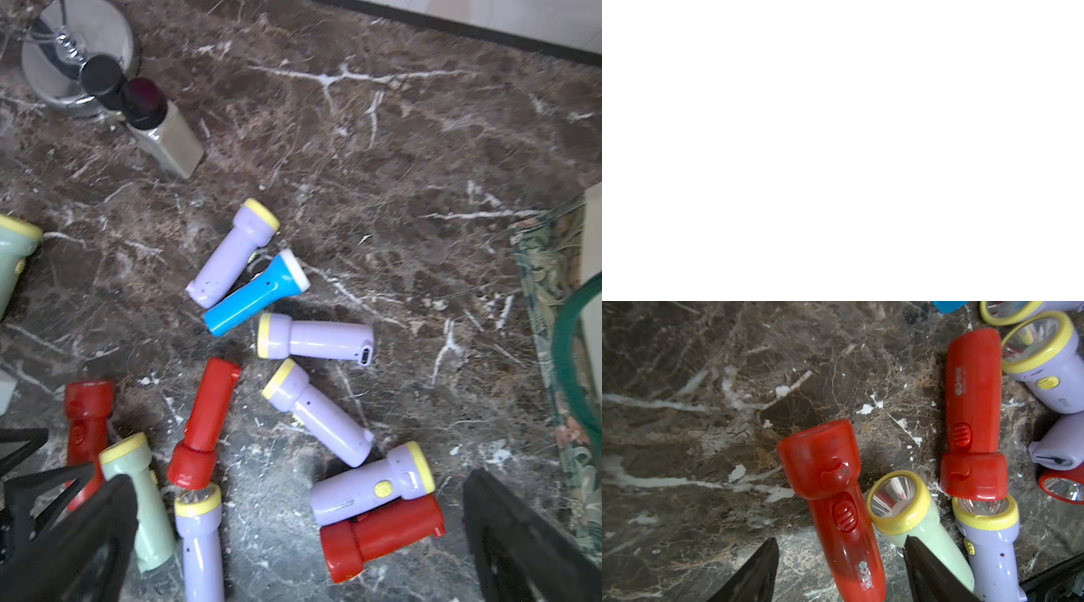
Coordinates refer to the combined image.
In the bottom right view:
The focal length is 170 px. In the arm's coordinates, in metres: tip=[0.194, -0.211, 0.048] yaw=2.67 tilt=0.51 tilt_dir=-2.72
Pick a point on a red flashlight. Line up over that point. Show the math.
Red flashlight: at (832, 489)
Going straight down, the gripper lands at: (839, 544)
Gap right in the image ≈ -0.006 m
Gap up in the image ≈ 0.033 m
Image right, in the arm's axes = (cos(yaw), sin(yaw)) = (cos(2.67), sin(2.67)) = (-0.891, 0.454)
Image up, in the arm's axes = (-sin(yaw), cos(yaw)) = (-0.454, -0.891)
Move = gap right × image right + gap up × image up = -0.006 × (-0.891, 0.454) + 0.033 × (-0.454, -0.891) = (-0.010, -0.032) m
New position = tip + move = (0.194, -0.211) + (-0.010, -0.032) = (0.184, -0.243) m
Distance to move = √((-0.010)² + (-0.032)²) = 0.034 m
Lined up before the move (within 0.02 m)? 0.034 ≥ 0.02, so no
